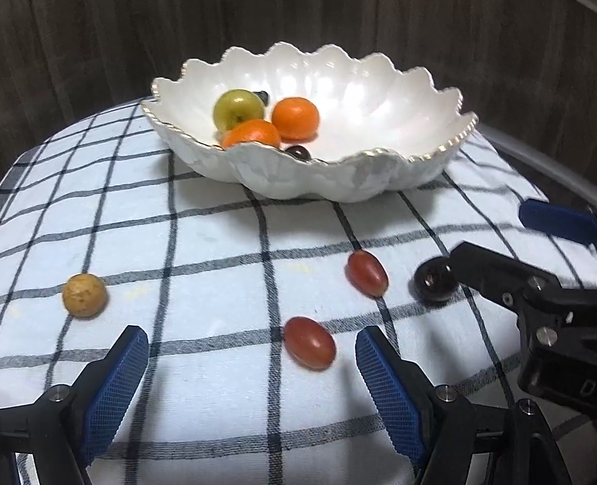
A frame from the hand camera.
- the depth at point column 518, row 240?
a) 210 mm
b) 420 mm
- a
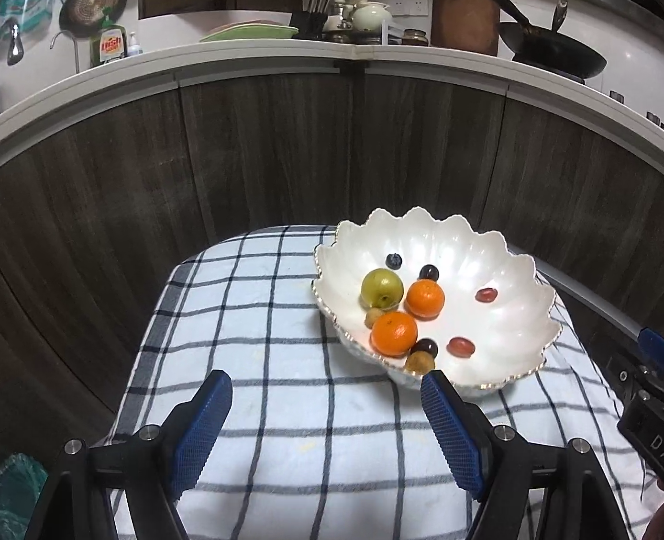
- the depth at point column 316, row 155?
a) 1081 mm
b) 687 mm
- b
